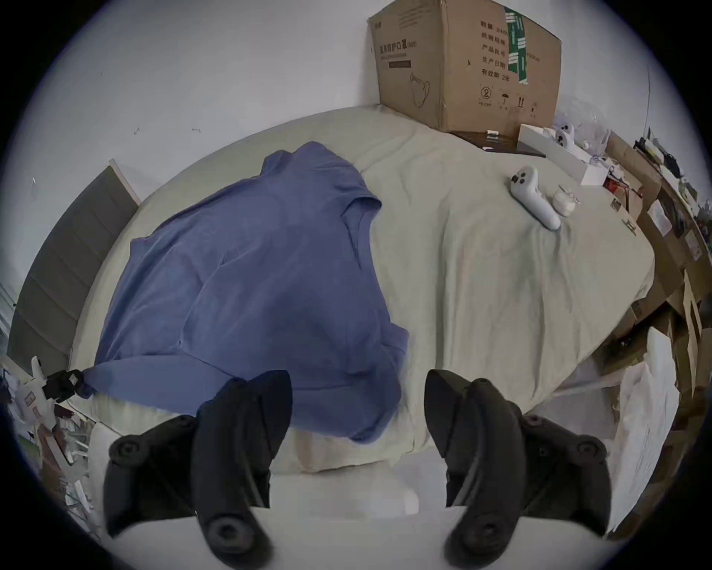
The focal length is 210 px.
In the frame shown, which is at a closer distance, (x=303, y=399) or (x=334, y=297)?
(x=303, y=399)

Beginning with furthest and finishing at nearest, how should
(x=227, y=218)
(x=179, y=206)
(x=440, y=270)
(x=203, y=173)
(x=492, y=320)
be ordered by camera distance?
(x=203, y=173) → (x=179, y=206) → (x=227, y=218) → (x=440, y=270) → (x=492, y=320)

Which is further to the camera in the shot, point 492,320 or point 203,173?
point 203,173

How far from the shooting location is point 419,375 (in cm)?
15.1

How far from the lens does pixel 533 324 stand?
154 millimetres

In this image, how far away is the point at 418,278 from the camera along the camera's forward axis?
7.90 inches

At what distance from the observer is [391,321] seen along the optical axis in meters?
0.181

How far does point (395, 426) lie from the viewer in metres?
0.131

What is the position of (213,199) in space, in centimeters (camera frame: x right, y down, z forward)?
(-31.5, -19.1, 37.1)

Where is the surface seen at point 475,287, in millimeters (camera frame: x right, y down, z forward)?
(117, 2, 186)

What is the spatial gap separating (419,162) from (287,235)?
0.277m

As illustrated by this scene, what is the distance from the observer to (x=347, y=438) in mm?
131

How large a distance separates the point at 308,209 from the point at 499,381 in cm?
29.5

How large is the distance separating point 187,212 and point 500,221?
2.023 feet

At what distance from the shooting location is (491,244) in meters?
0.212

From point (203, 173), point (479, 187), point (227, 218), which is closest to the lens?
point (479, 187)

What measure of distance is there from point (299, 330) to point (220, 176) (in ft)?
1.883

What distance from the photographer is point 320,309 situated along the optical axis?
0.630 ft

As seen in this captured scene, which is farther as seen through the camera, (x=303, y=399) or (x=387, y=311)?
(x=387, y=311)

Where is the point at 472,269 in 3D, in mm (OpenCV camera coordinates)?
(121, -16, 197)

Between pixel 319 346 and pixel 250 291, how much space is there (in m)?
0.102

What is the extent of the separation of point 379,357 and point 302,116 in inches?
43.50

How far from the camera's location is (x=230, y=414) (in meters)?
0.056
